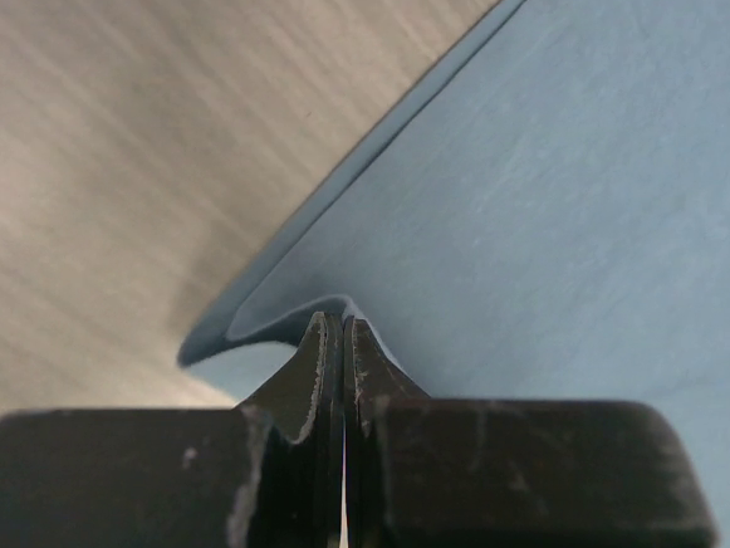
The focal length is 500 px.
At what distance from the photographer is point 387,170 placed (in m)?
0.24

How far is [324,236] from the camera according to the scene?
23.5 cm

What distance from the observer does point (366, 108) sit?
0.23 m

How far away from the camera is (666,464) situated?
33 millimetres

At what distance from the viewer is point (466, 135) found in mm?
249

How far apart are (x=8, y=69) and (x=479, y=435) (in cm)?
22.2

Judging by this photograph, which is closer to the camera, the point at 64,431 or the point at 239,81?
the point at 64,431

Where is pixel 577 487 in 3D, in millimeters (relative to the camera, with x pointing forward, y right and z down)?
(32, 14, 14)

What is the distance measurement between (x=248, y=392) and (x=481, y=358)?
0.13 meters

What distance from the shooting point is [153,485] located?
3.1cm

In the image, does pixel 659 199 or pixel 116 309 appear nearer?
pixel 116 309

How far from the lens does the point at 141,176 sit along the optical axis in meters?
0.20

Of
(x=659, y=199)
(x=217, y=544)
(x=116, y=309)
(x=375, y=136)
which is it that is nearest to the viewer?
(x=217, y=544)

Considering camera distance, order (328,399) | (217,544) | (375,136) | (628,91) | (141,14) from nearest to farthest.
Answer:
(217,544) → (328,399) → (141,14) → (375,136) → (628,91)

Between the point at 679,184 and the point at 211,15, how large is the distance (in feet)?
0.92

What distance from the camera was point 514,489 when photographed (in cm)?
3.2

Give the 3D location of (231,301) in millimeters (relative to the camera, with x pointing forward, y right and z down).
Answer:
(227, -62, 12)

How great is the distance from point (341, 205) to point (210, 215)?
0.197 feet

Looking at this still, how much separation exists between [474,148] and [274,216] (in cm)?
10.7

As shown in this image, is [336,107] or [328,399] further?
[336,107]

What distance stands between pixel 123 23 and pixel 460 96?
0.15m

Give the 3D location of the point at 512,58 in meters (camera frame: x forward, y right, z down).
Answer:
(0.248, 0.074, -0.109)

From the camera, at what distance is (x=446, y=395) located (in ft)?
0.91
